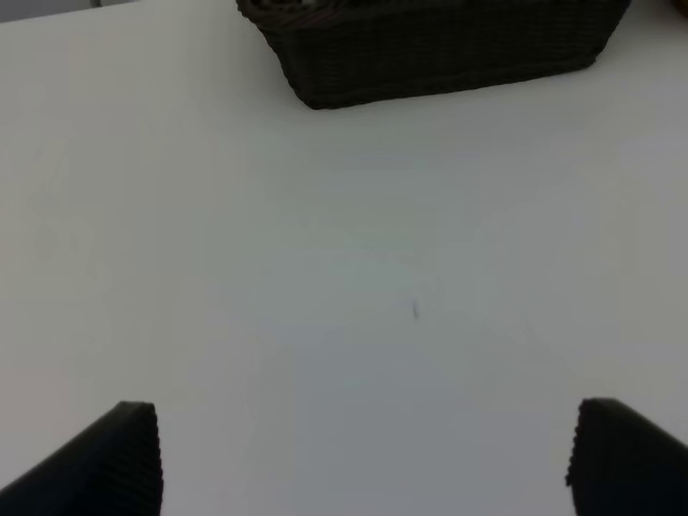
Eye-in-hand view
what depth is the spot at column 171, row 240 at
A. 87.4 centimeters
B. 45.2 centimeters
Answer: B.
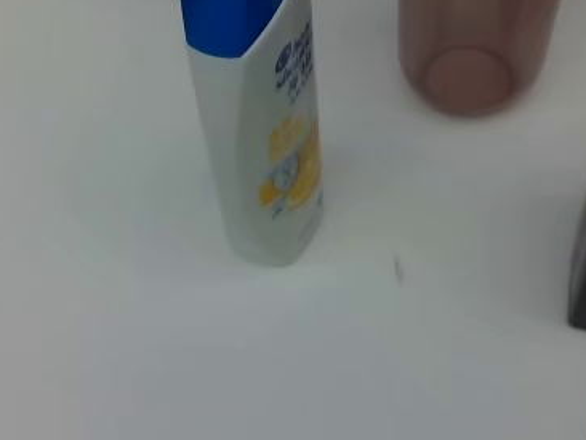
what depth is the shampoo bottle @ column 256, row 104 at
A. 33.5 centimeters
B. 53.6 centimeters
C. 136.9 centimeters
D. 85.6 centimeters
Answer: A.
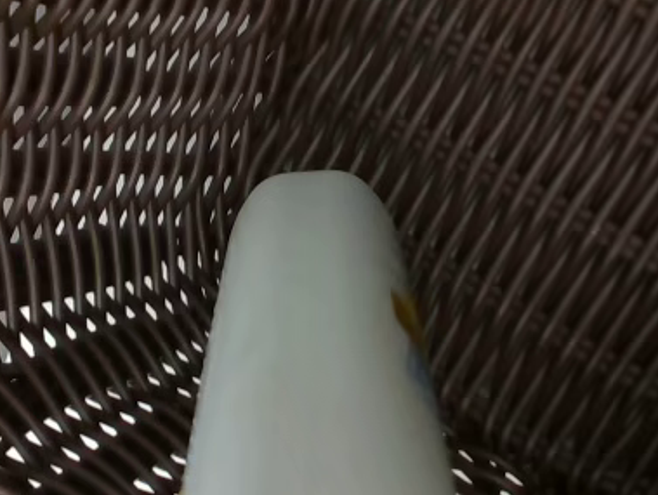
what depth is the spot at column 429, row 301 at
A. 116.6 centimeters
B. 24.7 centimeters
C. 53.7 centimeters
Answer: B.
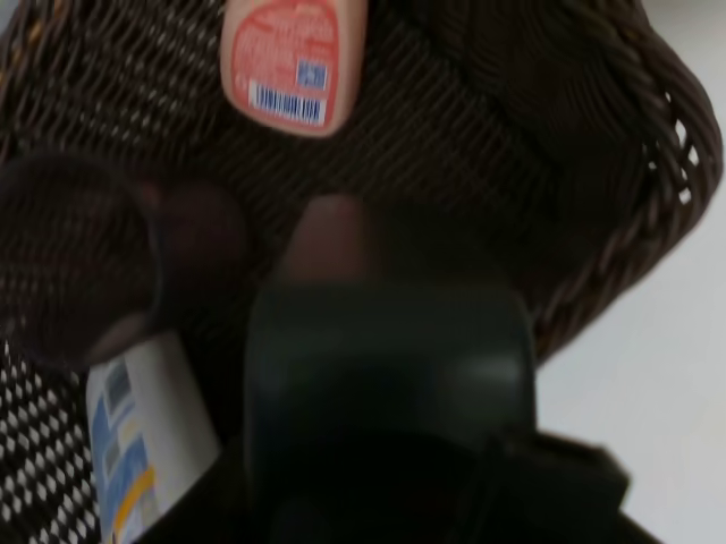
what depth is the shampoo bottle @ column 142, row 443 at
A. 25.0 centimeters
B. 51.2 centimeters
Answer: A.
